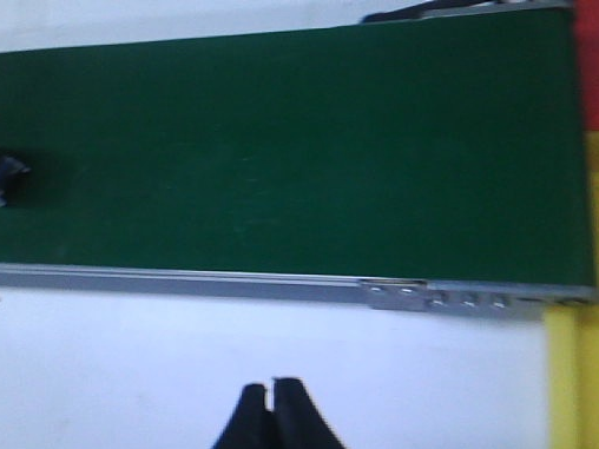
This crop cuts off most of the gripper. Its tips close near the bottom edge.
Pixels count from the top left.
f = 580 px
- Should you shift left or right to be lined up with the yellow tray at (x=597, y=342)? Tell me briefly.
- Right, no doubt.
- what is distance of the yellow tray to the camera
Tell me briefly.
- Around 325 mm.
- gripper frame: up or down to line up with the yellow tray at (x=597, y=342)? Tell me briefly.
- It's down in the gripper's frame.
